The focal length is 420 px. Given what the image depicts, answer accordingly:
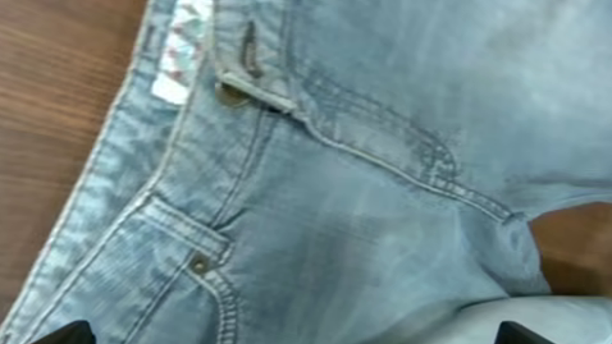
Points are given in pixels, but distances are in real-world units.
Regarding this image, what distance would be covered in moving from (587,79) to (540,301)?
0.197 meters

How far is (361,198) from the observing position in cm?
26.1

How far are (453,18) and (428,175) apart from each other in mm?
105

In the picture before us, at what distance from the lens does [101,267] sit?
0.624ft

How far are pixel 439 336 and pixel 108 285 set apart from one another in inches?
8.93

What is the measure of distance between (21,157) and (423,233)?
9.45 inches

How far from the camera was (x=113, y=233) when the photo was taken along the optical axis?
7.52 inches

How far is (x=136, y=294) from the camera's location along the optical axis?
0.653 ft

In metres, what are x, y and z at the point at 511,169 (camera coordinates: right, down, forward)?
(0.163, -0.002, 0.333)

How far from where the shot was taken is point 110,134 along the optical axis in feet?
0.612

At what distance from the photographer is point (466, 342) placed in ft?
0.982

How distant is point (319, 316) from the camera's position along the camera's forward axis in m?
0.253

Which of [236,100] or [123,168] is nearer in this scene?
[123,168]

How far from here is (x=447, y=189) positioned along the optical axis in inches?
11.79

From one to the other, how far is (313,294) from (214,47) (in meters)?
0.151

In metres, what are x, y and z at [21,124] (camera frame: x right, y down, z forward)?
(-0.118, -0.020, 0.169)

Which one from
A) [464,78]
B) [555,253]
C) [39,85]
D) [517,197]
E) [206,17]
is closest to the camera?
[39,85]

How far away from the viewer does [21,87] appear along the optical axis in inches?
6.63

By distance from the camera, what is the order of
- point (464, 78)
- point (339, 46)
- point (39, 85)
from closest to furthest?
1. point (39, 85)
2. point (339, 46)
3. point (464, 78)

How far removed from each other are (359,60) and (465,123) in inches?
4.01

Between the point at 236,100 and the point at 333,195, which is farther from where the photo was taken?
the point at 333,195

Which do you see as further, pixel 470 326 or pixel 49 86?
pixel 470 326

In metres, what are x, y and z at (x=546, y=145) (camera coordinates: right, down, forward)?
(0.201, -0.022, 0.352)
